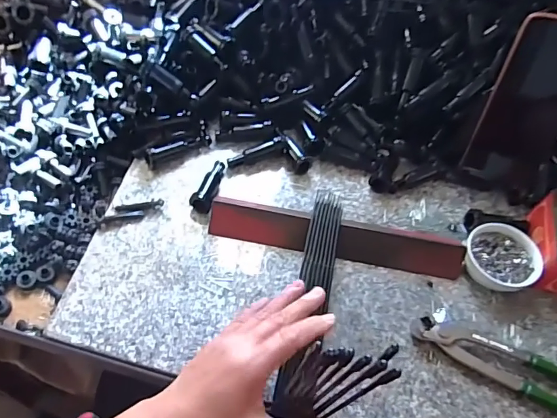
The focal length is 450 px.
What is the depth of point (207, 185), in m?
0.478
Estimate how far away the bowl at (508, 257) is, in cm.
45.8
